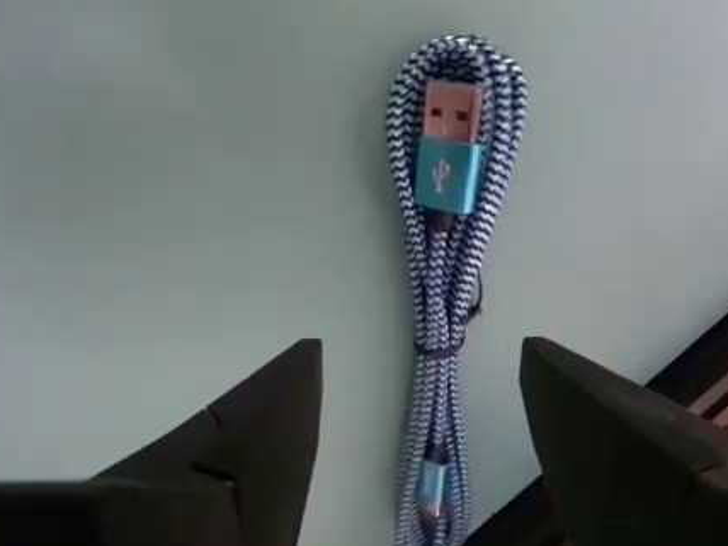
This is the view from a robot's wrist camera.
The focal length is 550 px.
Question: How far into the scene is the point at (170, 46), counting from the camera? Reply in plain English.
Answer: The point at (170, 46) sits about 11.8 cm away.

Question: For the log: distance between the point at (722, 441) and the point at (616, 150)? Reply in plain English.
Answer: Looks like 9.7 cm.

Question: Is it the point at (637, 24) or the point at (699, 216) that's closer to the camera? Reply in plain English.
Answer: The point at (637, 24) is nearer.

